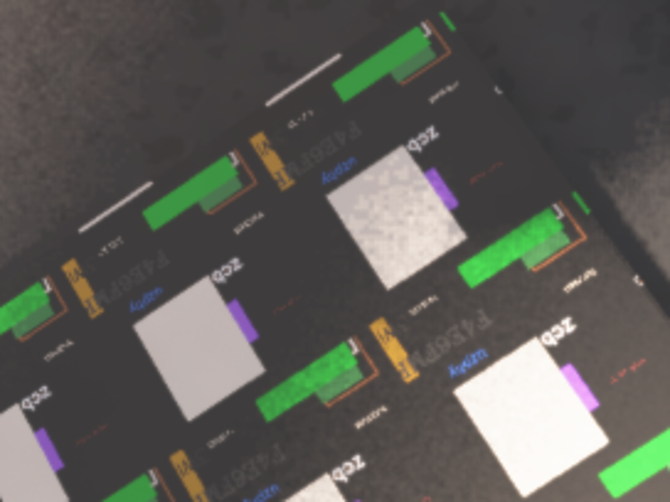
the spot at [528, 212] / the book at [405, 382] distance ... 47 mm
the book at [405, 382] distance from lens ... 255 mm
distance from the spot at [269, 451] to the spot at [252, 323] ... 30 mm
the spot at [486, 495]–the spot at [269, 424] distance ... 51 mm
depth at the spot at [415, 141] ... 269 mm
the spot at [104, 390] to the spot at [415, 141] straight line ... 92 mm
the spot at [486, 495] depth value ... 245 mm
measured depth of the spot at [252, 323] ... 265 mm
